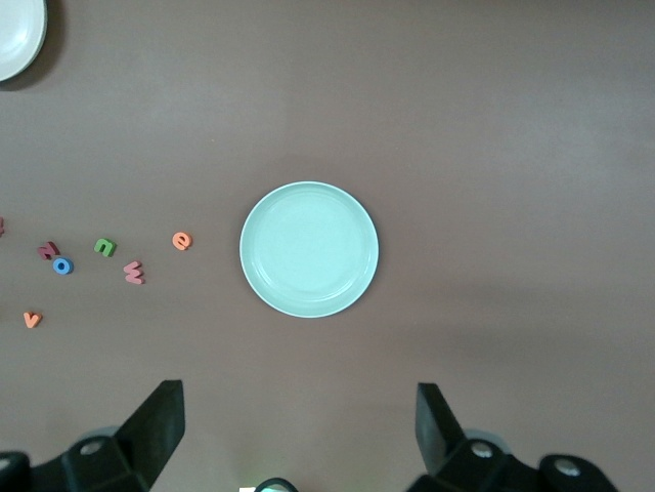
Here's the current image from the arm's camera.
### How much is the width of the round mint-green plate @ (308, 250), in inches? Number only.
7.8

